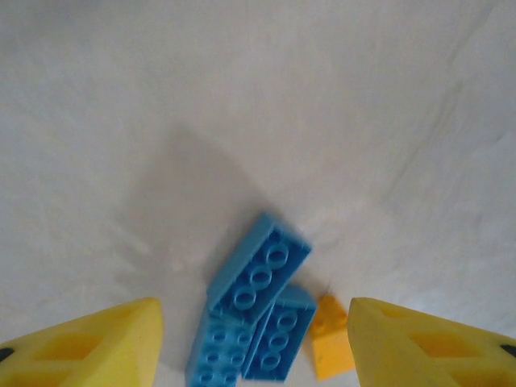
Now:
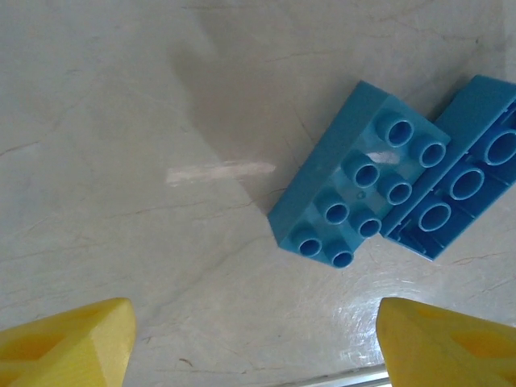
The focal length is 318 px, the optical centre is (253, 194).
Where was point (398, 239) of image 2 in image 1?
[253, 377]
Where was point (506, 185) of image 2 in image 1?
[301, 336]
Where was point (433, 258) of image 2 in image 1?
[283, 380]
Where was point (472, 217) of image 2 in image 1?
[293, 355]
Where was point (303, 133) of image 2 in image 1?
[187, 330]
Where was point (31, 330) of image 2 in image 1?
on the gripper
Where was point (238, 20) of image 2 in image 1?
[133, 299]
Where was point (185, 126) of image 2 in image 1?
hidden
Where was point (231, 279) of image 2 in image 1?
out of view
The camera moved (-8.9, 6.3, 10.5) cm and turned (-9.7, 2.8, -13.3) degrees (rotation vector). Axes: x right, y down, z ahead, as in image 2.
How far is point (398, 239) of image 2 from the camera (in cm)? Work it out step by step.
Match in image 1: (253, 377)
Lens distortion: small
Corrected for the turn = (253, 377) rotated by (9.7, -2.8, 13.3) degrees = (205, 306)
Shift in x = 205 − 398 = -193 px
Pixels from centre = 205 − 253 = -48 px
Depth = (focal length × move right − pixels from centre × move ahead) / shift = (318 × (-8.9) − (-48) × 10.5) / (-193) = (-2830.2 − (-504)) / (-193) = -2326.2 / (-193) = 12.1 cm
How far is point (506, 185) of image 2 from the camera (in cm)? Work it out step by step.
Match in image 1: (301, 336)
Lens distortion: small
Corrected for the turn = (301, 336) rotated by (9.7, -2.8, 13.3) degrees = (257, 280)
Shift in x = 257 − 506 = -249 px
Pixels from centre = 257 − 253 = 4 px
Depth = (focal length × move right − pixels from centre × move ahead) / shift = (318 × (-8.9) − 4 × 10.5) / (-249) = (-2830.2 − 42) / (-249) = -2872.2 / (-249) = 11.5 cm
